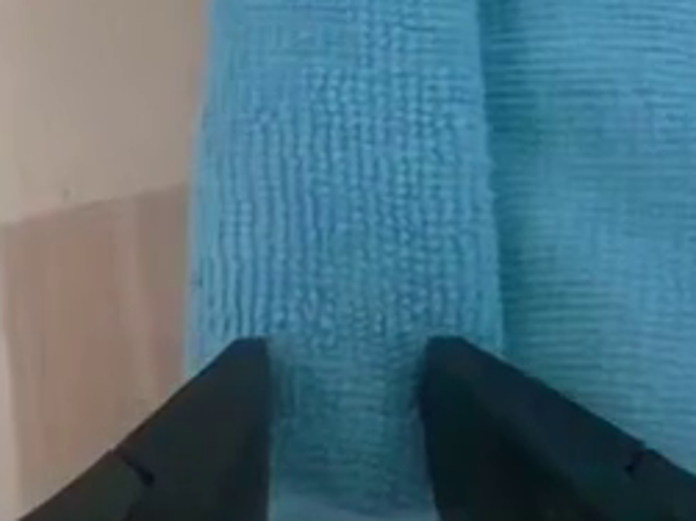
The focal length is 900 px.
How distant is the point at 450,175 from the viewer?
0.113m

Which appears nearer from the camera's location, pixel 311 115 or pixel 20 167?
pixel 311 115

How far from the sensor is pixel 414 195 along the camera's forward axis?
0.111 metres

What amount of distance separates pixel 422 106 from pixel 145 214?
0.161ft

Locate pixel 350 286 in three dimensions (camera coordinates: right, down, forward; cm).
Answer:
(0.0, 0.3, 11.0)

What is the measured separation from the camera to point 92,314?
5.41 inches

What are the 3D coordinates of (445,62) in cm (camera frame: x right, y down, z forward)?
(1.2, -2.5, 11.5)

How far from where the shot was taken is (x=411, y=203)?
111mm

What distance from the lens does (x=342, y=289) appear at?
11.0 cm

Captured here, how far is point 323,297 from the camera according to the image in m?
0.109

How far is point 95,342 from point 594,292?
72 mm

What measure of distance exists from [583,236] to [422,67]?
30 mm

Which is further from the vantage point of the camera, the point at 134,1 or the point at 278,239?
the point at 134,1

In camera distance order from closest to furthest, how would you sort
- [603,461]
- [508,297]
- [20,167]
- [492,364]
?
[603,461] < [492,364] < [508,297] < [20,167]

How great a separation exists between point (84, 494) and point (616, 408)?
0.239ft

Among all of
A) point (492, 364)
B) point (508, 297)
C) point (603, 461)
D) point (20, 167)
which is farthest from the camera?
point (20, 167)

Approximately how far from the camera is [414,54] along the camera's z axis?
11.4 centimetres

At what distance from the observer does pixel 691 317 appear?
0.117 metres

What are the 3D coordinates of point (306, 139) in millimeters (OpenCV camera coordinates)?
(-5, -15, 112)

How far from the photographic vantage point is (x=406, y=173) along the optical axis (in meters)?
0.112

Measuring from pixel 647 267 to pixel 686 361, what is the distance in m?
0.012

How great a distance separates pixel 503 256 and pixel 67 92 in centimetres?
7.5

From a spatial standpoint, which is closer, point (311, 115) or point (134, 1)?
point (311, 115)
